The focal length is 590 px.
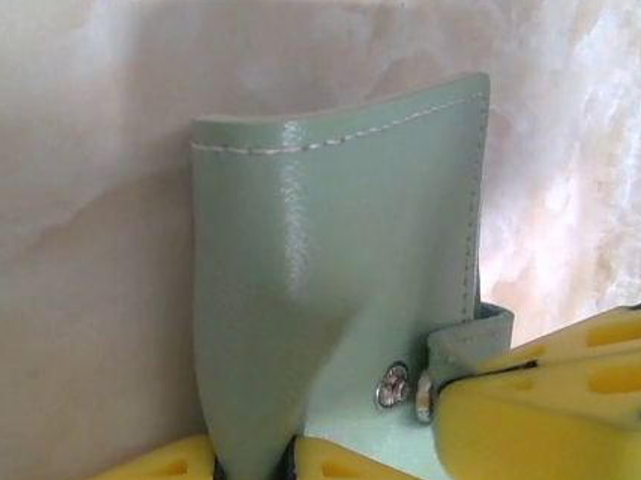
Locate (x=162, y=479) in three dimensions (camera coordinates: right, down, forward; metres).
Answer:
(-0.020, 0.030, 0.073)

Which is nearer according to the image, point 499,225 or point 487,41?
point 487,41

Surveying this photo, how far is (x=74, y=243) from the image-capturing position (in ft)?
0.236

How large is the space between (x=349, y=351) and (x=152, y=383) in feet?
0.099

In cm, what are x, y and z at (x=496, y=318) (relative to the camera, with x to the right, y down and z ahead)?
(3.5, 1.6, 12.4)

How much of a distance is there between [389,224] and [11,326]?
2.16 inches

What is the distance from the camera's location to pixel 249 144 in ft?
0.223

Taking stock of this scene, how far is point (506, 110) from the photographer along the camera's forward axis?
15.9 centimetres

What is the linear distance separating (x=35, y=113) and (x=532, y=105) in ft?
0.457

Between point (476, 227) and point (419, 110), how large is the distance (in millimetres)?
33

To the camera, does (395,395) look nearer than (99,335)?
No

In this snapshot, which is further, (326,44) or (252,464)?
(326,44)

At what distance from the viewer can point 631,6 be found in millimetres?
218

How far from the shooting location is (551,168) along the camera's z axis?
7.37 inches

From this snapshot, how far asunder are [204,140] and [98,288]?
25mm

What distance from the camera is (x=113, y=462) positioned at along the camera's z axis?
82 millimetres

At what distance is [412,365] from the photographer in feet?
0.352

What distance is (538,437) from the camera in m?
0.083

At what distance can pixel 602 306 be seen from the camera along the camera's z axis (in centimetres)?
25.3

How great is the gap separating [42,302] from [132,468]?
0.082 feet

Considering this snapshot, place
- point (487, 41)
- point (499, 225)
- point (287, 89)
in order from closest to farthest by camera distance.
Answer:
point (287, 89), point (487, 41), point (499, 225)

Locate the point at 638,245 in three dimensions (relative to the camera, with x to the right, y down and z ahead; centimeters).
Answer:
(14.1, 0.3, 28.0)

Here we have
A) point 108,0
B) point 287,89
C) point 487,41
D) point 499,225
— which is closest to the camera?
point 108,0
